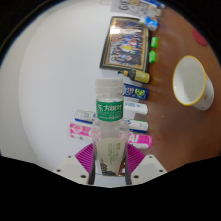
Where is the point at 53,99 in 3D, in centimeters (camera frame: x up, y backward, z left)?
(10.2, -67.6, 53.9)

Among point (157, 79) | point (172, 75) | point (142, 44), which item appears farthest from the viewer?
point (142, 44)

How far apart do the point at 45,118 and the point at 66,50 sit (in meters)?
0.724

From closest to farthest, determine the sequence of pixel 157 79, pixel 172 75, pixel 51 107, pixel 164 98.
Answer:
pixel 172 75 → pixel 164 98 → pixel 157 79 → pixel 51 107

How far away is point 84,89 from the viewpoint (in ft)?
2.160

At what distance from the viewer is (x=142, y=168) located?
71mm

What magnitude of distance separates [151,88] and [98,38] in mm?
597

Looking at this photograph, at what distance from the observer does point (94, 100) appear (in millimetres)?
679

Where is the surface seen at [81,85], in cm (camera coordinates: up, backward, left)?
(20.0, -65.0, 24.0)

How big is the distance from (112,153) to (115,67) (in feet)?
1.857

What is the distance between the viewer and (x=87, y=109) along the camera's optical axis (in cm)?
70.1

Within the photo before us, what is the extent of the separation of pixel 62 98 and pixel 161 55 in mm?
799

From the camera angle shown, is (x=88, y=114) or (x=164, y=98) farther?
(x=88, y=114)

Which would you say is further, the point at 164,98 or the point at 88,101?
the point at 88,101

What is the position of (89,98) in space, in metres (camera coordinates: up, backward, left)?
(0.096, -0.676, 0.175)

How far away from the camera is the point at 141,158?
0.294 feet

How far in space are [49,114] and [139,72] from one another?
0.882 meters

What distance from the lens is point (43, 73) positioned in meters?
0.605

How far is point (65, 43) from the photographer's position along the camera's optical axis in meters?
0.537

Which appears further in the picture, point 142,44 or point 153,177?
point 142,44

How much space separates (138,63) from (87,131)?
53.4cm

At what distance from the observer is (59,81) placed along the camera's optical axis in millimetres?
636

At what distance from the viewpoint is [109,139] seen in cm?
9.3
